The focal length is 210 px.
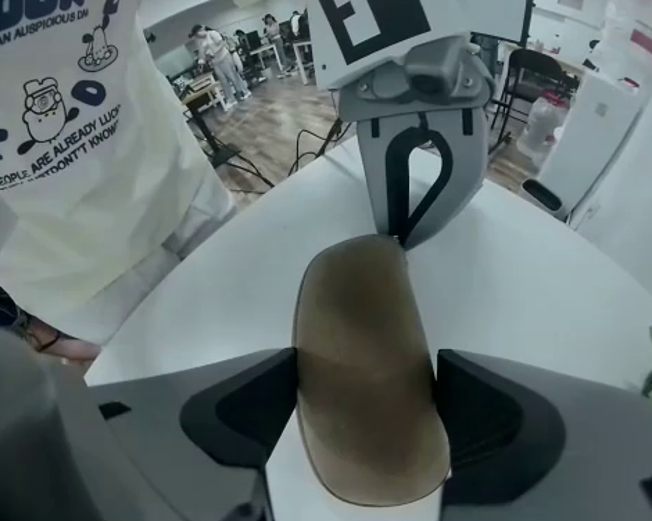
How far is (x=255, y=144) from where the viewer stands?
193.5cm

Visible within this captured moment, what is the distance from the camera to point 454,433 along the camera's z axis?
6.1 cm

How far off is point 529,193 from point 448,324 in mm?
1255

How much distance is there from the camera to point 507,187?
102.1 centimetres

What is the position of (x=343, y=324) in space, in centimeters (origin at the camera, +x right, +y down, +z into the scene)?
(0.7, 3.0, 9.6)

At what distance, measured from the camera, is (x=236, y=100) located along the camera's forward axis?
10.114 feet

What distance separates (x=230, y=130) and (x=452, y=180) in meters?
3.010

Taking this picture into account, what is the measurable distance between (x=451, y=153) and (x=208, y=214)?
331 mm

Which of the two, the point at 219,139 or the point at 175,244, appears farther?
the point at 219,139

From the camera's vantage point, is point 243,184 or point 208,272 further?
point 243,184

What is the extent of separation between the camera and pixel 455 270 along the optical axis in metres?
0.154

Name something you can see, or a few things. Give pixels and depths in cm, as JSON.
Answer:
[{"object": "white desk", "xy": [537, 291], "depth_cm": 12.2}]

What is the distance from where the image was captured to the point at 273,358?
8.5cm

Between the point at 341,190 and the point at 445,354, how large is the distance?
198mm

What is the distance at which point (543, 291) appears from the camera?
12.0cm

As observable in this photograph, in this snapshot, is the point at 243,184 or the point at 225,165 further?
the point at 225,165

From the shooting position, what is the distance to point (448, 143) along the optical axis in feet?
0.338

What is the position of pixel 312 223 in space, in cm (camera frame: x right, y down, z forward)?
(-1.4, -3.8, 21.6)
